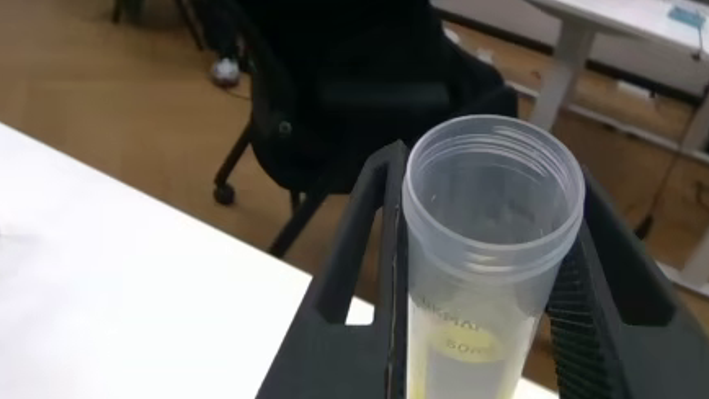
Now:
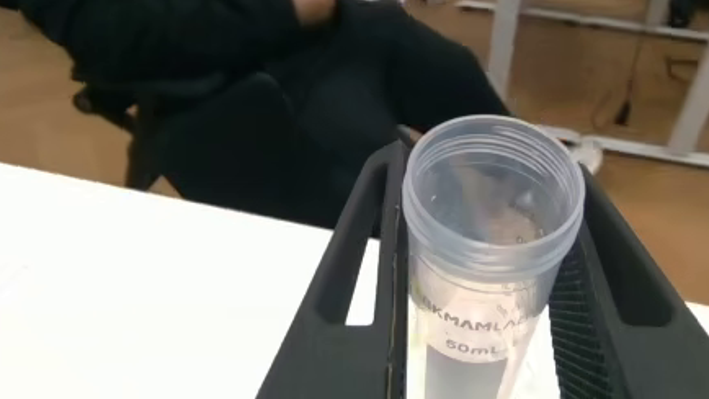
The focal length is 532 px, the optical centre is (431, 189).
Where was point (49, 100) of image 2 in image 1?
[95, 83]
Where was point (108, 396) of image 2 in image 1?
[17, 398]
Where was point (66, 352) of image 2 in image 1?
out of view
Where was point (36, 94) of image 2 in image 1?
[85, 75]
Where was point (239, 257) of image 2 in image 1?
[206, 281]
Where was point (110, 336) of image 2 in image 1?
[45, 331]
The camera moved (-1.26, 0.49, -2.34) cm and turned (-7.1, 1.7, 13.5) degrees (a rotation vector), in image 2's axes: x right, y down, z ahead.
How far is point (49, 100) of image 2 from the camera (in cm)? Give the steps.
In image 1: (95, 83)
Lens distortion: small
Corrected for the turn = (95, 83) rotated by (7.1, -1.7, -13.5) degrees = (40, 98)
Shift in x = 40 - 49 = -9 px, too small to triangulate
Estimated depth: about 183.6 cm
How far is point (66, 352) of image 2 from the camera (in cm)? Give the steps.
In image 1: out of view, so can't triangulate
Estimated depth: about 36.6 cm
